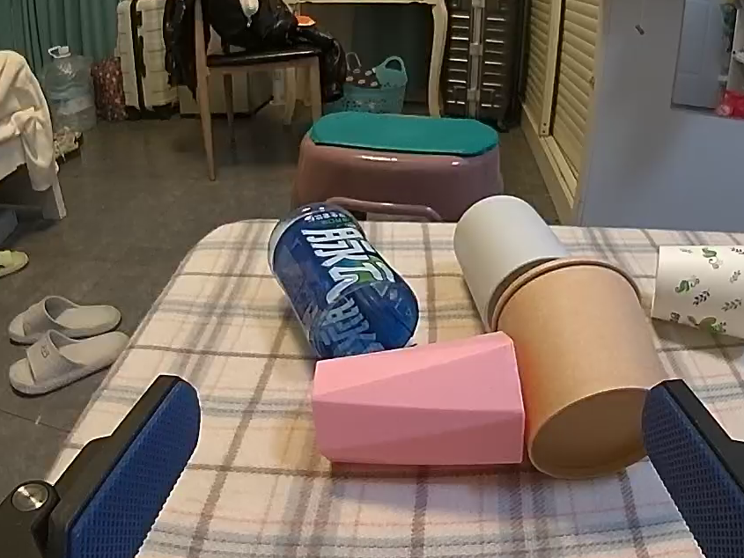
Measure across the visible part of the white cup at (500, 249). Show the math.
Physical size ≈ 6.9 cm
Edges: (466, 284), (537, 212)
Apparent size = √((537 - 466)² + (284 - 212)²) = 101 px
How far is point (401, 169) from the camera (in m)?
0.802
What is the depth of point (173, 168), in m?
2.005
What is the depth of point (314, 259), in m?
0.320
